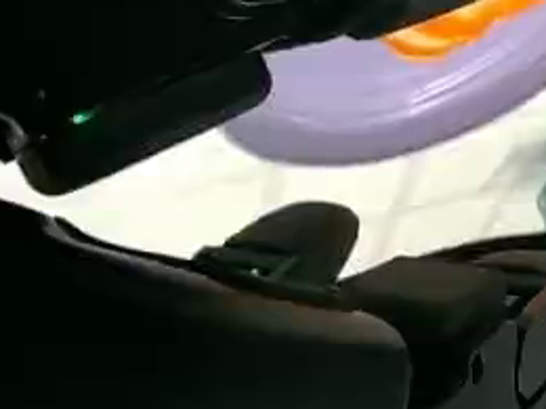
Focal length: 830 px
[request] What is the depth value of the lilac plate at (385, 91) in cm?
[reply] Approx. 37.2 centimetres.
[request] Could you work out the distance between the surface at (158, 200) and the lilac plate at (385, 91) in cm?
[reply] Approx. 11.9 centimetres.
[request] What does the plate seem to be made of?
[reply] It seems to be made of smooth, shiny plastic or glazed ceramic.
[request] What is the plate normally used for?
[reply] Serving or holding food
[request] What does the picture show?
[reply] Dark gripper parts, one with a small green light, are seen close up in front of a lilac plate with something orange on it, on a pale surface.
